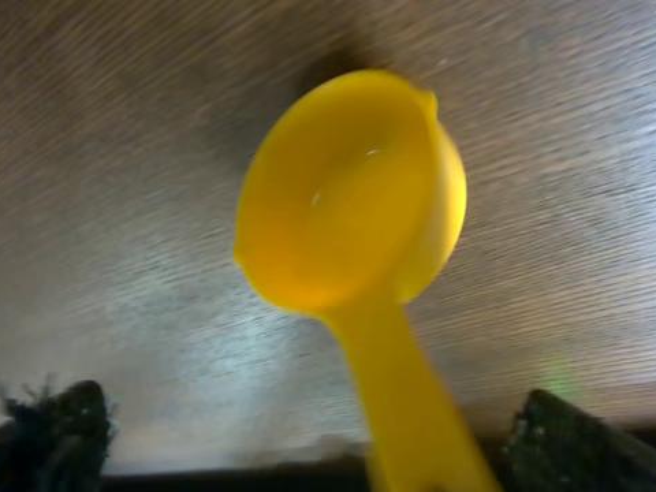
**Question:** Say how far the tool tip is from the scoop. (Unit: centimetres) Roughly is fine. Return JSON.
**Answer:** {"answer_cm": 8}

